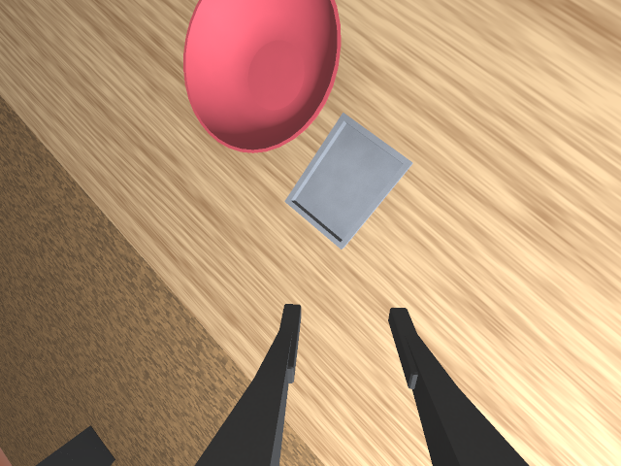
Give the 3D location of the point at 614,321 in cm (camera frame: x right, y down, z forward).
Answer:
(23.8, 6.9, 20.9)

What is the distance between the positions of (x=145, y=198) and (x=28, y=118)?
28.6 cm

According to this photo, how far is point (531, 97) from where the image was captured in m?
0.206

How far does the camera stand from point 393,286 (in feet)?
0.879

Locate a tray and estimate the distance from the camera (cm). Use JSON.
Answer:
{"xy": [346, 181], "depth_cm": 26.5}

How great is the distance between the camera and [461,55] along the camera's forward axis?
21.8 centimetres

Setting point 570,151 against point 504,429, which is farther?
point 504,429

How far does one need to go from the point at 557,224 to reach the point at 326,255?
0.647 ft

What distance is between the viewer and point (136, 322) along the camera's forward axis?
154.8 centimetres

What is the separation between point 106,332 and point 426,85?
2.133m

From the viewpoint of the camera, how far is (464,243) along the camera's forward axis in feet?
0.783

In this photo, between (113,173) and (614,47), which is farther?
(113,173)

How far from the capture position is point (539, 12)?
0.196m

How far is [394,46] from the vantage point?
0.234 metres

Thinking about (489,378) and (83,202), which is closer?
(489,378)

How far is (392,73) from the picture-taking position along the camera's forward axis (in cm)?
23.8

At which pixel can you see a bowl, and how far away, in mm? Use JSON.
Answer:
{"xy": [260, 68], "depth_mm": 278}

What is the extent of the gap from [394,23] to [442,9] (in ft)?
0.124

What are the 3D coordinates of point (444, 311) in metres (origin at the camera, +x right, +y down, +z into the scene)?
(0.128, 0.074, 0.254)
